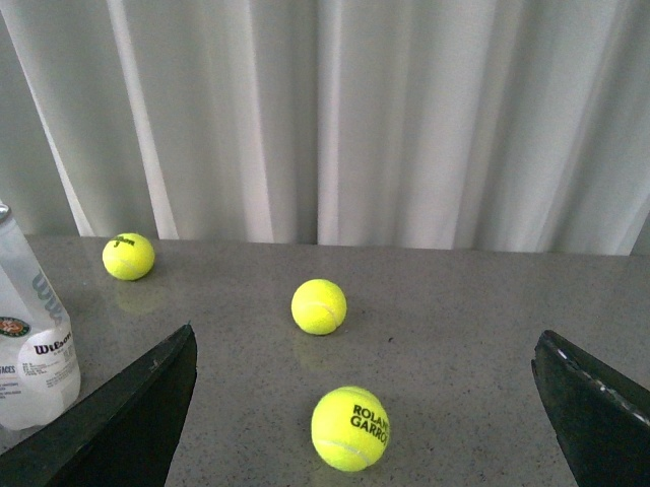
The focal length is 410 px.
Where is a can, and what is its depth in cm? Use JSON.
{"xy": [31, 346], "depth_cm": 34.2}
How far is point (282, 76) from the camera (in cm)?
57.2
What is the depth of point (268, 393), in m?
0.427
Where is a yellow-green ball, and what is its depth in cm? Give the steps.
Position in the image: (350, 427)
Edges: (331, 392), (368, 465)
Size in the image = √((368 − 331)² + (465 − 392)²) = 82 px
Real size ≈ 6.4 cm
Depth = focal length × real size / size in the image = 410 × 6.4 / 82 = 32.0 cm
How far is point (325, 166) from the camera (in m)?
0.631
